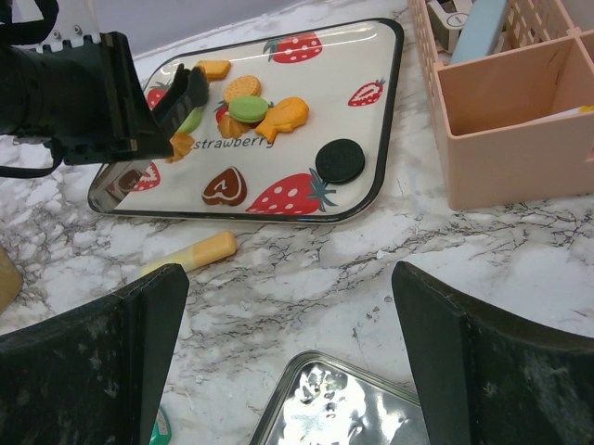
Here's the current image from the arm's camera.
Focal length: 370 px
Prompt: Would it be wrong to say the gripper is to the left of the brown heart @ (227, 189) in the wrist camera image?
Response: yes

Prompt: When handing tools across in bottom-to-top image order, which of the brown heart or the green cookie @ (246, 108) passes over first?
Response: the brown heart

